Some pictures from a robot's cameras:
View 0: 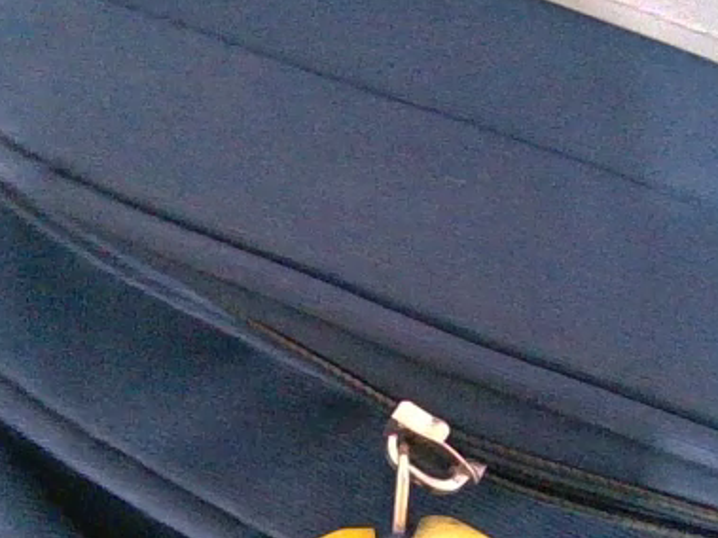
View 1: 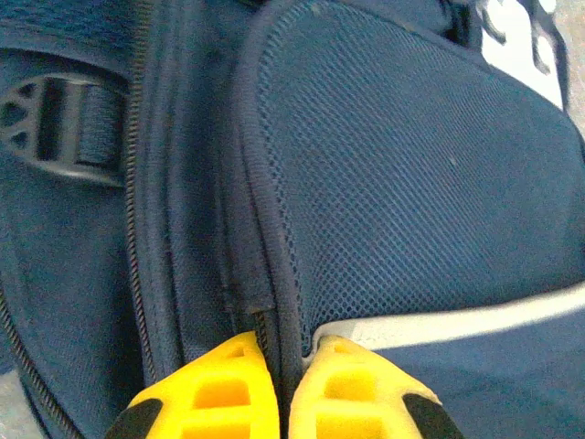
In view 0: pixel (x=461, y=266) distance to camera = 11.4 centimetres
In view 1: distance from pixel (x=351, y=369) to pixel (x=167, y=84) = 8.1 centimetres
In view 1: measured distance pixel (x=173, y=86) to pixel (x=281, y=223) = 4.7 centimetres
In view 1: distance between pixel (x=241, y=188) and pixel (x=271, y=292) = 2.4 centimetres
